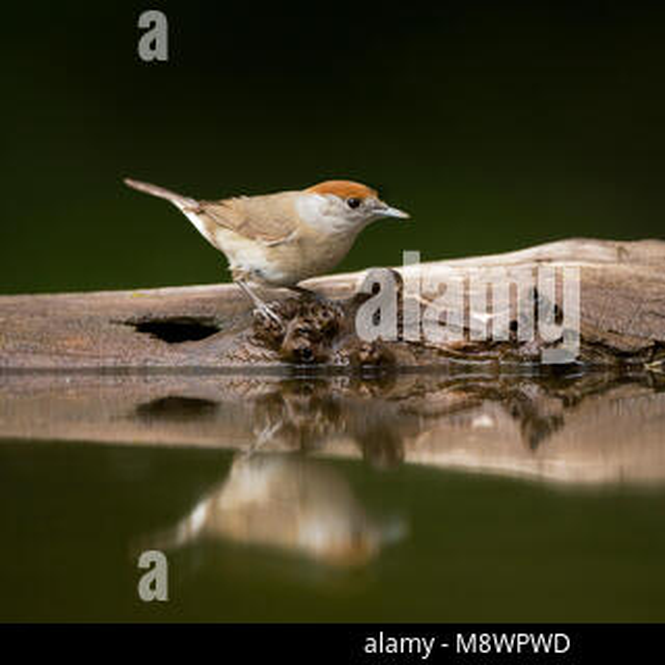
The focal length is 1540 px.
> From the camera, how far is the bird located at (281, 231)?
Depth: 720 millimetres.
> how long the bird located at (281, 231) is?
I make the bird located at (281, 231) about 133 millimetres.
